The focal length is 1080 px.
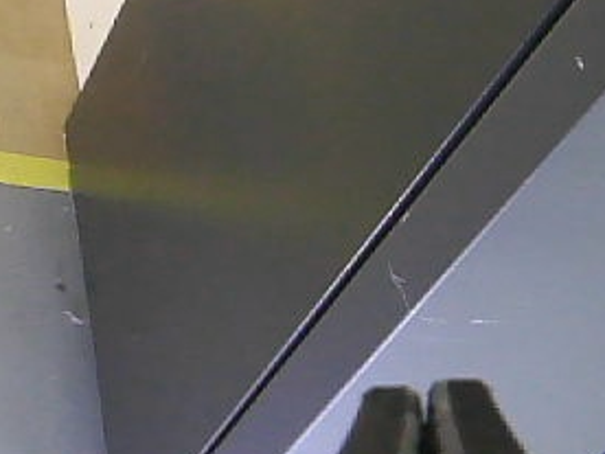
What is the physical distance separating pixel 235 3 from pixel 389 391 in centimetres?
99.4

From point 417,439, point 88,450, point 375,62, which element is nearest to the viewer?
point 417,439

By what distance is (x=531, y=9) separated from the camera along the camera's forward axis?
68.0 centimetres

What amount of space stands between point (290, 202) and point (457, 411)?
821 millimetres

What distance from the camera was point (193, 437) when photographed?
1048 millimetres

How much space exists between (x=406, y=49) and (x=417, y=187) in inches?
4.27

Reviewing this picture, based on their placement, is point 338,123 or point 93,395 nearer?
point 338,123

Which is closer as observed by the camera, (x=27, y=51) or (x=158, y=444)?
(x=158, y=444)

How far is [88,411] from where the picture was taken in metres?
1.292

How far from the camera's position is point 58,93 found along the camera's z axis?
161.2 centimetres

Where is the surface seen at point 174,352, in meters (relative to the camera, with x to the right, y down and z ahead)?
(-0.127, 0.125, 1.112)

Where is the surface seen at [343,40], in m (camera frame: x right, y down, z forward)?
(0.033, -0.153, 0.881)

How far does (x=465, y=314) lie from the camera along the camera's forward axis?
790mm

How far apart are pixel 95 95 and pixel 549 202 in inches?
34.05

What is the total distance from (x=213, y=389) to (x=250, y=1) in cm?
36.9

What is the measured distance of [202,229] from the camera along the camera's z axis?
3.558 feet

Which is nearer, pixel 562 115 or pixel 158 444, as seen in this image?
pixel 562 115

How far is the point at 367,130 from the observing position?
2.744 ft

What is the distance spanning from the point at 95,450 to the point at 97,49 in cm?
60.3

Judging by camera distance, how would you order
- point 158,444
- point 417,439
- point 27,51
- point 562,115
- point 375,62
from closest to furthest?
point 417,439, point 562,115, point 375,62, point 158,444, point 27,51

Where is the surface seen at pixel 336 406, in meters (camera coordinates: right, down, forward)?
(0.027, 0.140, 0.851)

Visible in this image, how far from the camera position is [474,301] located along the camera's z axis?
779mm

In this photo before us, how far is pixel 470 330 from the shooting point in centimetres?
80.9
